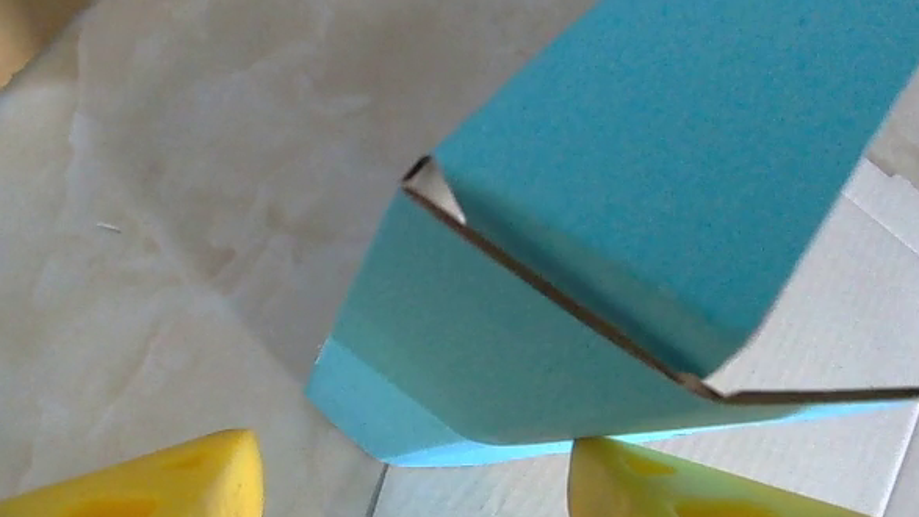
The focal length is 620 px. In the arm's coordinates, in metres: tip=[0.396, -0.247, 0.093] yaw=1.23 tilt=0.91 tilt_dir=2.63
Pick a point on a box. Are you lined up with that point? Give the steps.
Box: pixel (658, 141)
Where the gripper would land if it went straight down: (353, 491)
Gap right in the image ≈ 0.007 m
Gap up in the image ≈ 0.022 m
Image right, in the arm's axes = (cos(yaw), sin(yaw)) = (cos(1.23), sin(1.23)) = (0.334, 0.942)
Image up, in the arm's axes = (-sin(yaw), cos(yaw)) = (-0.942, 0.334)
Move = gap right × image right + gap up × image up = 0.007 × (0.334, 0.942) + 0.022 × (-0.942, 0.334) = (-0.018, 0.014) m
New position = tip + move = (0.396, -0.247) + (-0.018, 0.014) = (0.378, -0.233) m
Distance to move = √((-0.018)² + 0.014²) = 0.023 m
Lined up (within 0.02 m)? 0.023 ≥ 0.02, so no
